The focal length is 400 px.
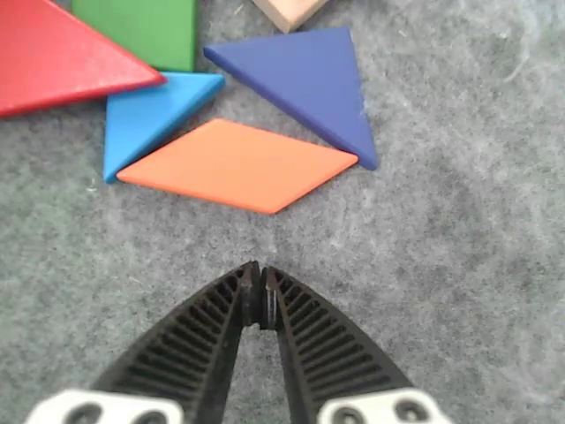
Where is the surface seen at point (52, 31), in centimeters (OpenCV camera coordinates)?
(-6.6, -5.1, 11.7)

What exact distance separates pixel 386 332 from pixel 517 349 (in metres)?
0.054

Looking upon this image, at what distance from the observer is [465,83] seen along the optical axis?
15.4 centimetres

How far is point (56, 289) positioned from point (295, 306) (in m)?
0.075

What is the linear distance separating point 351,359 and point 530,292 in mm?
106

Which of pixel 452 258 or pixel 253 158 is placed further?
pixel 452 258

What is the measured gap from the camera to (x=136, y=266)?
0.130 metres

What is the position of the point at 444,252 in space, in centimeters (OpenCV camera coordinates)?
(6.1, 1.7, 14.9)

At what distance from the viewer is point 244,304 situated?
11.3 cm

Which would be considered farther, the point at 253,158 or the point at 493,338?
the point at 493,338

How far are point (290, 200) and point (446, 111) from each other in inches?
2.83

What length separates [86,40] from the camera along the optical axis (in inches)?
4.66

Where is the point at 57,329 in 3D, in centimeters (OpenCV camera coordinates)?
(-6.9, 3.8, 12.5)

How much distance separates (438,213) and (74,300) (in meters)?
0.128

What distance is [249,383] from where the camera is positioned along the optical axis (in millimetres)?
135

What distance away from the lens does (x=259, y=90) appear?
0.135 metres

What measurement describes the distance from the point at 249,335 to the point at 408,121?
0.314 feet

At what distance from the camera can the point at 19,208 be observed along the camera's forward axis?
0.125 meters

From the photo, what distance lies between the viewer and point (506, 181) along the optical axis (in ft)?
0.511

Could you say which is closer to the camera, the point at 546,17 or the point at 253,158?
the point at 253,158

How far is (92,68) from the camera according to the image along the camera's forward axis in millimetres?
118
